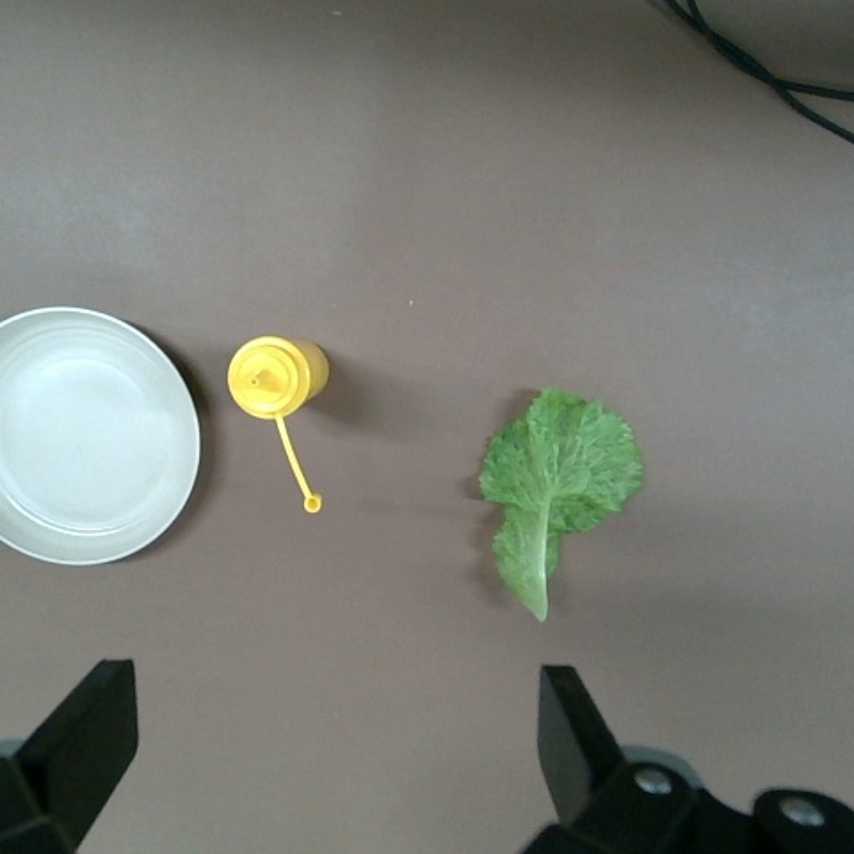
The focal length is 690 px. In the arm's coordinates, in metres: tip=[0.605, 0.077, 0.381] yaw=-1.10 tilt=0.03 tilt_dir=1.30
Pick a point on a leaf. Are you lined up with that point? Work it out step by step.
Leaf: pixel (564, 467)
Spot straight below the gripper: (379, 457)
Error right in the picture ≈ 0.142 m
Error up in the picture ≈ -0.006 m
Picture right, in the arm's axes = (cos(yaw), sin(yaw)) = (cos(-1.10), sin(-1.10)) = (0.454, -0.891)
Picture up, in the arm's axes = (-sin(yaw), cos(yaw)) = (0.891, 0.454)
Move = error right · picture right + error up · picture up = 0.142 · (0.454, -0.891) + (-0.006) · (0.891, 0.454) = (0.059, -0.129) m
Goal = tip + move = (0.605, 0.077) + (0.059, -0.129) = (0.664, -0.052) m
Length of the move = √(0.059² + (-0.129)²) = 0.142 m
Lined up (within 0.02 m)? 0.142 ≥ 0.02, so no
